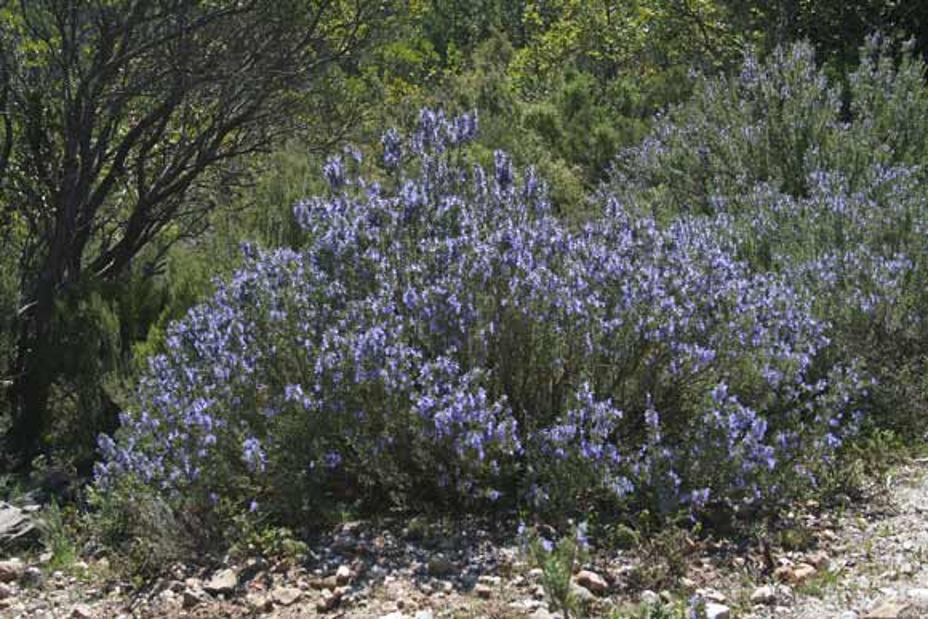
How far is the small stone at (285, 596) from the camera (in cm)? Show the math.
Opposite edges: (271, 595), (302, 595)
True span ≈ 10.0 cm
Apparent span = 302 − 271 = 31 px
Focal length ≈ 1110 px
Depth = focal length × true span ÷ apparent span = 1110 × 10.0 ÷ 31 = 358.1 cm
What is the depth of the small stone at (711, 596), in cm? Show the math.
Opposite edges: (695, 591), (727, 601)
True span ≈ 10.5 cm
Apparent span = √((727 − 695)² + (601 − 591)²) = 34 px
Depth = focal length × true span ÷ apparent span = 1110 × 10.5 ÷ 34 = 342.8 cm
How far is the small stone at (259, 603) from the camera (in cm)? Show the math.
Opposite edges: (246, 603), (272, 603)
True span ≈ 8.4 cm
Apparent span = 272 − 246 = 26 px
Depth = focal length × true span ÷ apparent span = 1110 × 8.4 ÷ 26 = 358.6 cm
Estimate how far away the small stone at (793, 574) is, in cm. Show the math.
Opposite edges: (774, 577), (816, 570)
True span ≈ 13.8 cm
Apparent span = √((816 − 774)² + (577 − 570)²) = 43 px
Depth = focal length × true span ÷ apparent span = 1110 × 13.8 ÷ 43 = 356.2 cm
